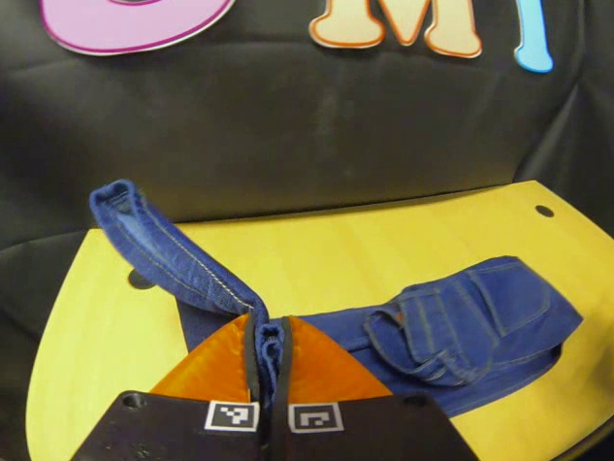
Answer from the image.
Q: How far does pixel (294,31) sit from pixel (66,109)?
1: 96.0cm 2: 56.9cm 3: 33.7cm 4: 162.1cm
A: 3
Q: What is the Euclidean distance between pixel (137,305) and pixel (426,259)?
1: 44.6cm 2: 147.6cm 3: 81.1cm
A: 1
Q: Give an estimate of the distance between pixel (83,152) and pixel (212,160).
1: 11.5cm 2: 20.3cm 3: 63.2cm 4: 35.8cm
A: 2
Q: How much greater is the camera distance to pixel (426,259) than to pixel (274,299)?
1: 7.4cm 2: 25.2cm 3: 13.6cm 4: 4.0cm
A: 1
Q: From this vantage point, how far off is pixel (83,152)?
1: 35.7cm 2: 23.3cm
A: 1
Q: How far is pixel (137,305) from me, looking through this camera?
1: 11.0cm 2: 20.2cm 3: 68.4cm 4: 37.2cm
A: 4
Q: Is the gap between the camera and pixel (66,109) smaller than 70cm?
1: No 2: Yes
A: 2
